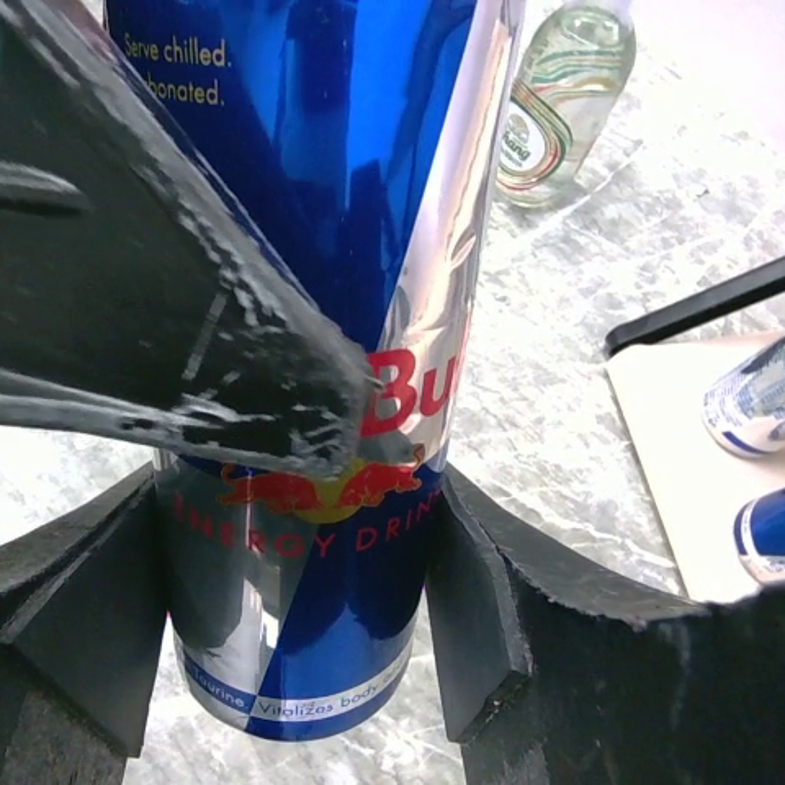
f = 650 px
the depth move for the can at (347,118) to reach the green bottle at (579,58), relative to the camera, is farther
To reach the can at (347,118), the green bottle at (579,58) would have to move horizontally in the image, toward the left.
